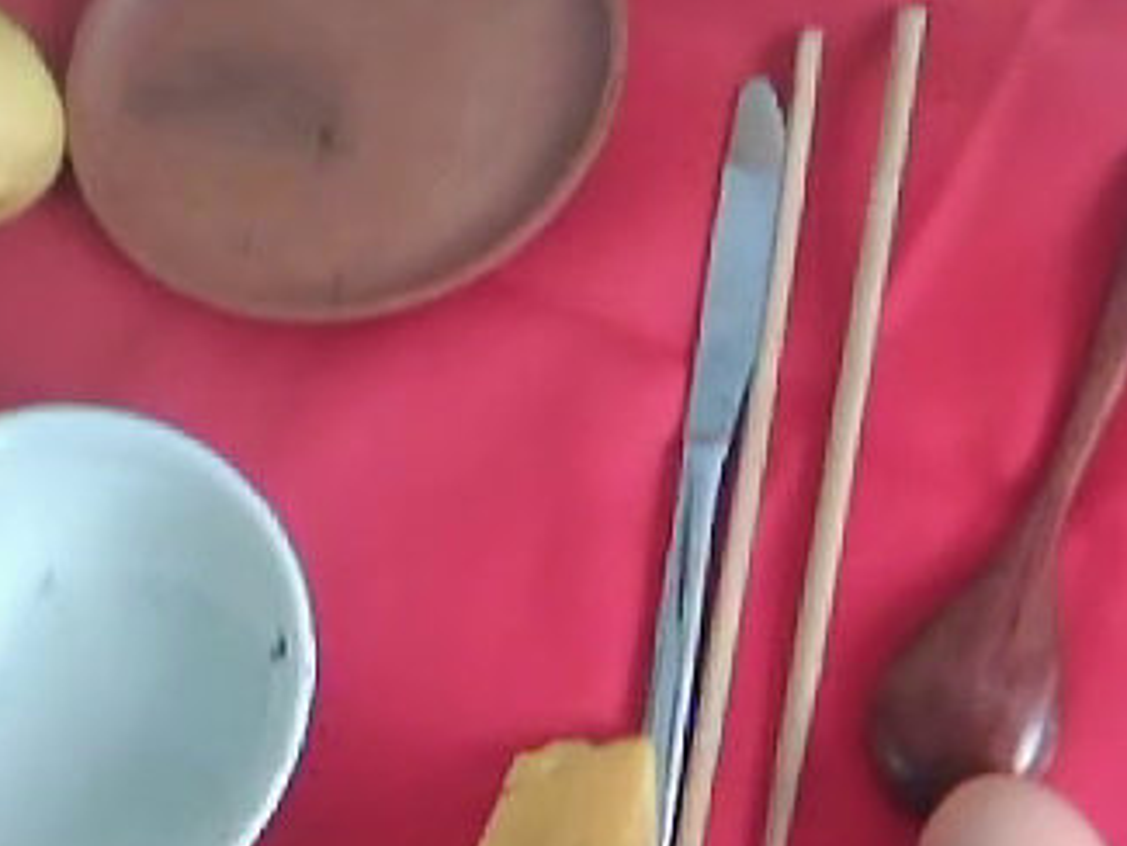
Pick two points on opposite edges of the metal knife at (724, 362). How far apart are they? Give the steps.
Real span ≈ 17.9 cm
Endpoints: (659, 787), (767, 84)
Span in pixels = √((767 − 659)² + (787 − 84)²) = 711 px
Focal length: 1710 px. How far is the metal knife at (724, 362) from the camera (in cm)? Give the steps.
Depth = focal length × real span ÷ span in pixels = 1710 × 17.9 ÷ 711 = 43.1 cm
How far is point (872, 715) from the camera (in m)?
0.380
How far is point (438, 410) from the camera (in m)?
0.425
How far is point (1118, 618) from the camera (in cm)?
38.1
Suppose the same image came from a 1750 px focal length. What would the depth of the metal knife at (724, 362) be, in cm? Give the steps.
Depth = focal length × real span ÷ span in pixels = 1750 × 17.9 ÷ 711 = 44.1 cm
